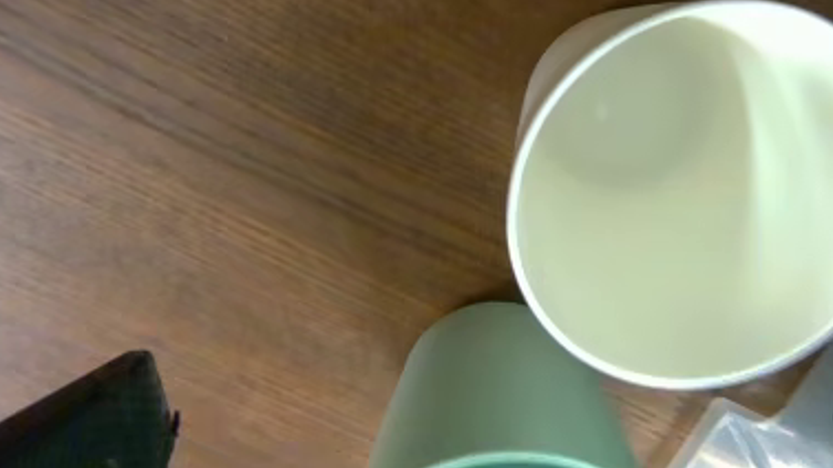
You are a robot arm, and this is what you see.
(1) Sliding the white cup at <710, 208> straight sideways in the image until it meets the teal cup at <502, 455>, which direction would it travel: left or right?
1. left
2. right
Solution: 1
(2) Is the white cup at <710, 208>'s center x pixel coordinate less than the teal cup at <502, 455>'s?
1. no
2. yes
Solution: 1
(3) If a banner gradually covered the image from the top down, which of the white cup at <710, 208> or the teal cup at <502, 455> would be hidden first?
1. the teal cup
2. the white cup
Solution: 2
